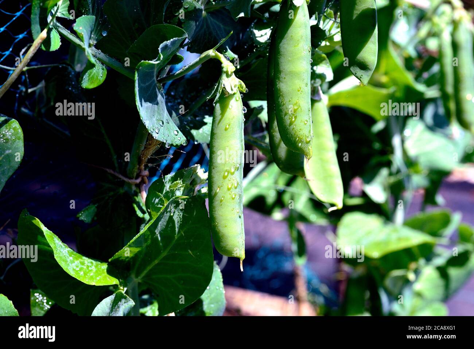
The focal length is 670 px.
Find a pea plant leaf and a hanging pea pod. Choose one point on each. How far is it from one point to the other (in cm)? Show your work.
Pea plant leaf: at (153, 90), depth ≈ 28.6 cm
Hanging pea pod: at (227, 168), depth ≈ 28.1 cm
Gap across the image ≈ 4.5 cm
Depth gap = 28.6 − 28.1 = 0.5 cm
Distance = √(gap across the image² + depth gap²) = √(4.5² + 0.5²) = 4.5 cm
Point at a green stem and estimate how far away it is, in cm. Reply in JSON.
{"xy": [95, 52], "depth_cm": 28.8}
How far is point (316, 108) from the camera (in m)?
0.342
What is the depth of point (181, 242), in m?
0.319
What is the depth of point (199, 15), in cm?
30.9
